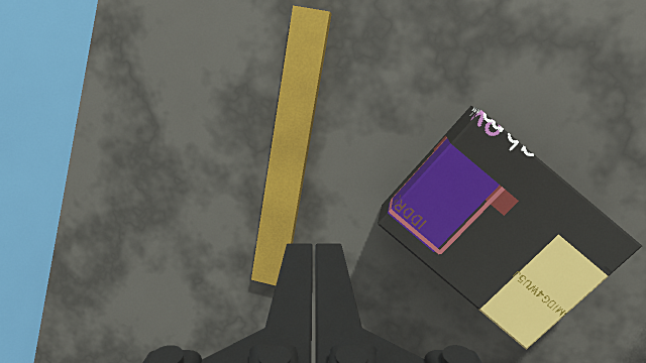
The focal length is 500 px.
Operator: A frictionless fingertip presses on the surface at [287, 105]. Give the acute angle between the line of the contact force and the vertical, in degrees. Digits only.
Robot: 0
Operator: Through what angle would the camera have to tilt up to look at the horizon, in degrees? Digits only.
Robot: 75
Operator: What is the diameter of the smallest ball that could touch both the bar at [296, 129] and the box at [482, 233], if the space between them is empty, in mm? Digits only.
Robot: 34
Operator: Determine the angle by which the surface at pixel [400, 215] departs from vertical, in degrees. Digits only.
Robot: 90
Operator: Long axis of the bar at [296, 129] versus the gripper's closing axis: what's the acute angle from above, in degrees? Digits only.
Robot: 80
